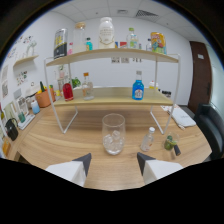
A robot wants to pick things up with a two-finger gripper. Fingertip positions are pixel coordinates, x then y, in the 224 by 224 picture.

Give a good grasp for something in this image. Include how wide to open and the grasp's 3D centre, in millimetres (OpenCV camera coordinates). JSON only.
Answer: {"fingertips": [[99, 128], [128, 127]], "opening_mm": 84, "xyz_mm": [6, 45, 249]}

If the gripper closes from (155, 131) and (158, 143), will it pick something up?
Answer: No

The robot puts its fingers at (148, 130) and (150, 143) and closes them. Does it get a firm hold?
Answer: Yes

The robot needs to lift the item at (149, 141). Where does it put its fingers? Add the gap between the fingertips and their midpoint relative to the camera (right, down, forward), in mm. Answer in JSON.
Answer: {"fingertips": [[142, 135], [155, 138]], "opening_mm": 45, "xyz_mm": [121, 79, 261]}

